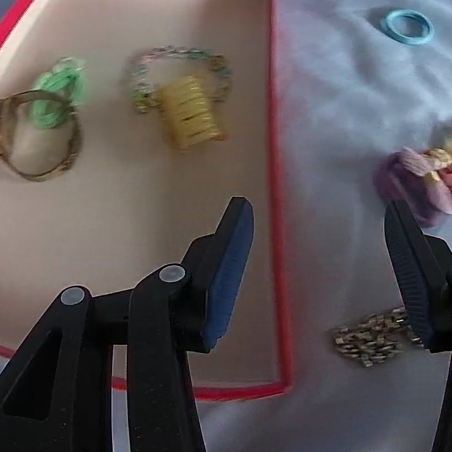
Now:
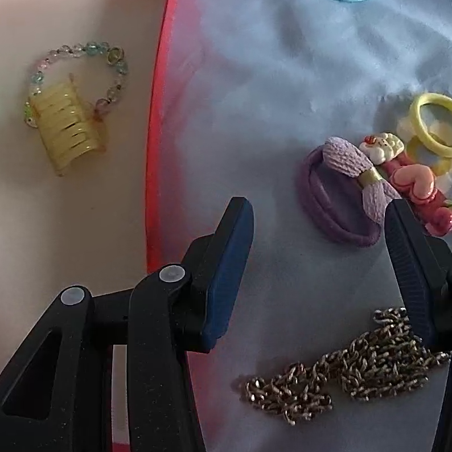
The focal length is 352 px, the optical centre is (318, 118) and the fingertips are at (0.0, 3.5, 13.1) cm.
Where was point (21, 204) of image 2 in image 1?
[131, 176]
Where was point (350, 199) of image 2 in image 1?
[415, 193]
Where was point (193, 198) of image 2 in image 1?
[296, 185]
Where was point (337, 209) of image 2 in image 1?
[408, 199]
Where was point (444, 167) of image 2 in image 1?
out of view
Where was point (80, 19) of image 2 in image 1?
[176, 23]
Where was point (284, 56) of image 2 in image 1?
[361, 82]
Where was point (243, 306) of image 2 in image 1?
[335, 268]
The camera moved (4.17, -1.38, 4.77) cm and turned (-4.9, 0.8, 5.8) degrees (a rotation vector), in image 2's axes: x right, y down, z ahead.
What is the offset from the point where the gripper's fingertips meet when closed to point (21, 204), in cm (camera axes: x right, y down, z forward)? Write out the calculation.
Match in image 1: (131, 176)
Lens distortion: too large to triangulate
Depth by eye ~ 12.0 cm
Right of the camera ~ -14.3 cm
Down from the camera ~ 4.1 cm
From the fingertips = (right, down, depth) - fingertips = (-14.3, 4.1, 12.0) - (0.0, 3.5, 13.1) = (-14.3, 0.6, -1.1) cm
Between the fingers? no
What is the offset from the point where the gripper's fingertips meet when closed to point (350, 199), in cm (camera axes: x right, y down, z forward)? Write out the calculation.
Match in image 1: (415, 193)
Lens distortion: too large to triangulate
Depth by eye ~ 14.0 cm
Right of the camera = (x - centre x) * depth / focal length = (350 - 318) * 14.0 / 352 = 1.3 cm
Down from the camera = (y - centre y) * depth / focal length = (199 - 118) * 14.0 / 352 = 3.2 cm
From the fingertips = (right, down, depth) - fingertips = (1.3, 3.2, 14.0) - (0.0, 3.5, 13.1) = (1.3, -0.3, 0.9) cm
Between the fingers? maybe
